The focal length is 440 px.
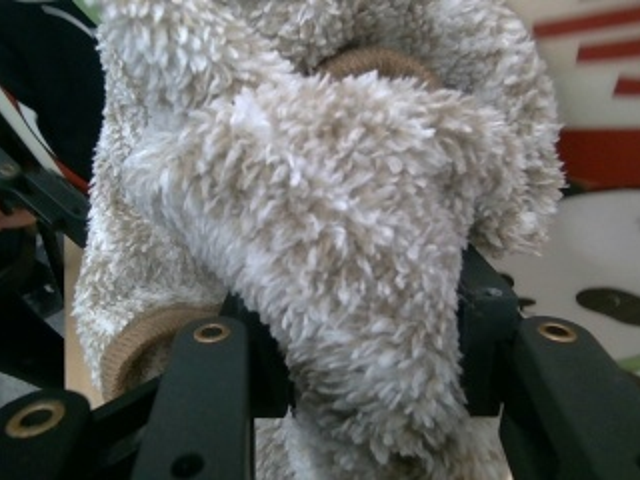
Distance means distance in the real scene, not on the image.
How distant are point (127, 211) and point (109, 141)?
15mm

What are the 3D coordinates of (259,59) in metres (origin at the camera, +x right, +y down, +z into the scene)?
(-0.011, -0.034, 0.080)

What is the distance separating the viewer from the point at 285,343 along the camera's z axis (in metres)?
0.076

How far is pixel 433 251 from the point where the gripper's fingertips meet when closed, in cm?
3.9

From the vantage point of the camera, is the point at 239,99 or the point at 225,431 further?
the point at 239,99

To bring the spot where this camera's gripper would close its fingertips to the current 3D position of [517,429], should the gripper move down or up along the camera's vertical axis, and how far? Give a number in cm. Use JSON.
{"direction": "down", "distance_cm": 2.2}

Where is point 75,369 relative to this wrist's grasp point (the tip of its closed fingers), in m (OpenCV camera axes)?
(-0.202, 0.093, 0.228)

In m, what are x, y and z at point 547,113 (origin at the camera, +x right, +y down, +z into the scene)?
(0.047, -0.026, 0.089)

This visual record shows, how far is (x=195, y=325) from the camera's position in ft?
0.251

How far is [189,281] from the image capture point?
99 mm

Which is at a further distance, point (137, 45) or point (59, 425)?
point (137, 45)

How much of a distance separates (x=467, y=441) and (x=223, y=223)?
0.058m

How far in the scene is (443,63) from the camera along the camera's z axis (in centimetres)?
9.2

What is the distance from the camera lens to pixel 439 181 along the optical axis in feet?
0.255

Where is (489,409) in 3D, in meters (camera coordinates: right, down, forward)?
(0.031, 0.031, 0.079)

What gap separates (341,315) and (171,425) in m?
0.031

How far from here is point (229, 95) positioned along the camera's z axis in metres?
0.080

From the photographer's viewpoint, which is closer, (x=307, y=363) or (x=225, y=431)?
(x=225, y=431)

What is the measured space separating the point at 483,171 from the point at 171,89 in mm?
59

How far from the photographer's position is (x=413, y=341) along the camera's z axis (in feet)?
0.239

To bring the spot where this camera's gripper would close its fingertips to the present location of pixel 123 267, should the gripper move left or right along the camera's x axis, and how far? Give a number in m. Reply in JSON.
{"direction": "left", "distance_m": 0.054}

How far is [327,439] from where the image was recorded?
79 mm

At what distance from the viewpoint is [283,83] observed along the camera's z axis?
0.262ft

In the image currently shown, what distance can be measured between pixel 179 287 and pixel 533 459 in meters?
0.077

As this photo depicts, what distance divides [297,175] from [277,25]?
0.033 meters
